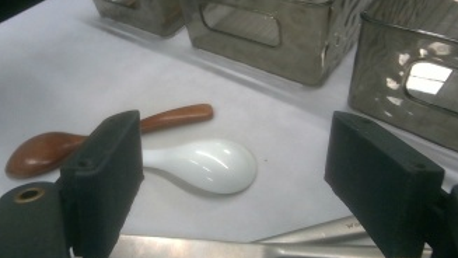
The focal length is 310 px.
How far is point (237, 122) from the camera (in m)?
0.245
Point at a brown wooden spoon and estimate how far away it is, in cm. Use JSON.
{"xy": [37, 157], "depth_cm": 24.6}
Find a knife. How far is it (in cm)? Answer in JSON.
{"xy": [172, 255], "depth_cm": 16.8}
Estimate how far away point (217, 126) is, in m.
0.246
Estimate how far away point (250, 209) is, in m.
0.194
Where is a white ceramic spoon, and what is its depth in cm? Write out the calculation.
Position in the image: (212, 163)
Endpoints: (199, 140), (199, 187)
Apparent size = 187 - 140 = 47 px
Real size ≈ 3.6 cm
Depth = focal length × real size / apparent size = 310 × 3.6 / 47 = 23.7 cm
